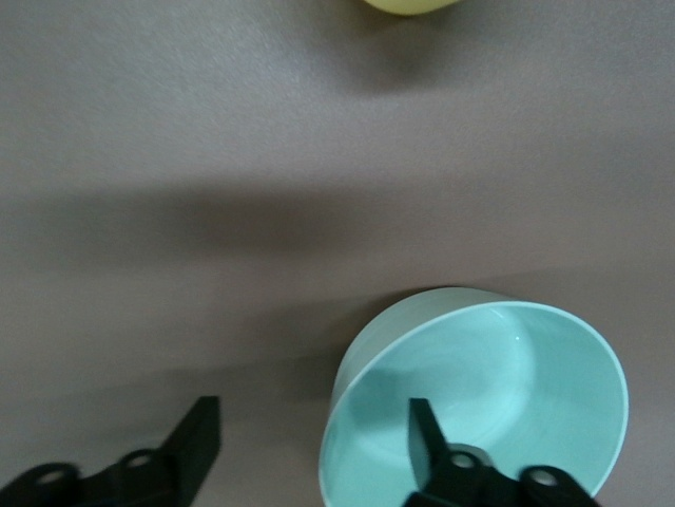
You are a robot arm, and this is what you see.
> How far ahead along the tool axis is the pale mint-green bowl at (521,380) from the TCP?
3.5 centimetres.
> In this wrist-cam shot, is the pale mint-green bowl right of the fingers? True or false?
True.
